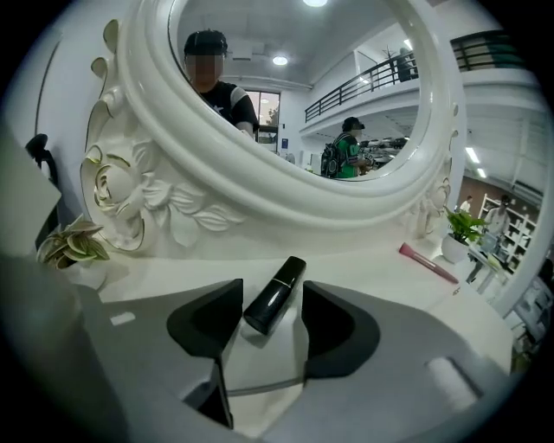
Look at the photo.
Q1. Say the depth of pixel (200, 286). Give it in cm. Leave out the unit.
A1. 10.9

Q2. Judging by depth only, is the black lipstick at (274, 295) nearer to the viewer than pixel (262, 266)? Write 1 for yes and 0 for no.
A2. 1

Q3. For pixel (278, 338) and pixel (306, 276), whose distance to the camera is larger?
A3. pixel (306, 276)

